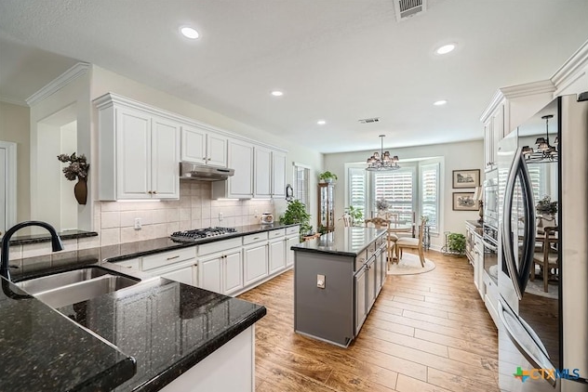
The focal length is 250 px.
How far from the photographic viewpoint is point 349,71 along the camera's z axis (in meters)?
2.71

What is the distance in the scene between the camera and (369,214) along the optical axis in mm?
7407

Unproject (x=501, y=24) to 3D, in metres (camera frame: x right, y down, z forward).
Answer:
(1.61, -1.33, 1.96)

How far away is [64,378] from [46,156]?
13.9 ft

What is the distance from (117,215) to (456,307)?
13.8 feet

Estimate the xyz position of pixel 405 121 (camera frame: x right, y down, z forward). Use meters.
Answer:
(1.94, -1.31, 4.43)

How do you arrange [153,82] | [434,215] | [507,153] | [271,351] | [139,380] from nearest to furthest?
[139,380] → [507,153] → [271,351] → [153,82] → [434,215]

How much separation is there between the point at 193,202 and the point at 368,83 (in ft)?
9.22

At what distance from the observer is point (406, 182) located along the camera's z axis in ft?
23.1

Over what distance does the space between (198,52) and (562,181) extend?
8.96ft

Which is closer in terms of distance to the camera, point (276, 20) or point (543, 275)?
point (543, 275)

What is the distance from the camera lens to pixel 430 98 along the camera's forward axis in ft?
11.3

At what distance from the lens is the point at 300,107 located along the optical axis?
380 cm

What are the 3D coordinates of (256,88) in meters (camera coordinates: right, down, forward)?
(-0.47, -1.34, 3.16)

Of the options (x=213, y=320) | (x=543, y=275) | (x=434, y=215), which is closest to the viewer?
(x=213, y=320)

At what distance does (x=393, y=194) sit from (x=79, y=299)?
6.99 meters

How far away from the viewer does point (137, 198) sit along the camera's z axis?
271cm

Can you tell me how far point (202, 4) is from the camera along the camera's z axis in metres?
1.77

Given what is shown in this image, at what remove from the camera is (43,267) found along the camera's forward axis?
1848 millimetres

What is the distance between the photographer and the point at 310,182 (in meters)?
7.06

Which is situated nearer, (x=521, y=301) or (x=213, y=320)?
(x=213, y=320)

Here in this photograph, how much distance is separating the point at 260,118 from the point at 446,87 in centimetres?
274

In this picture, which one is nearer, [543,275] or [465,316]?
[543,275]
